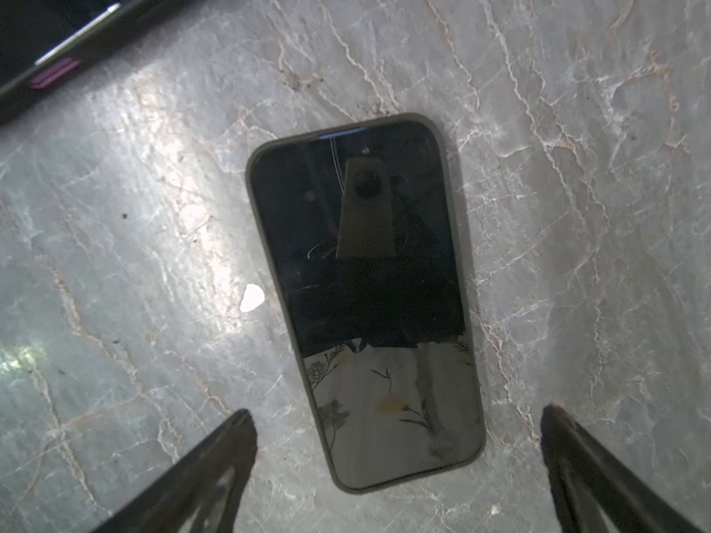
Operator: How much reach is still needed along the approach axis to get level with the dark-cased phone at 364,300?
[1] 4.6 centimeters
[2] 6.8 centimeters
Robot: 1
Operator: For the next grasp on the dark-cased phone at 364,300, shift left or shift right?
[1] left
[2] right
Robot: 1
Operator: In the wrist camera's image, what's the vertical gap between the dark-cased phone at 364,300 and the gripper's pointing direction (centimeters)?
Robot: Up: 1.3 centimeters
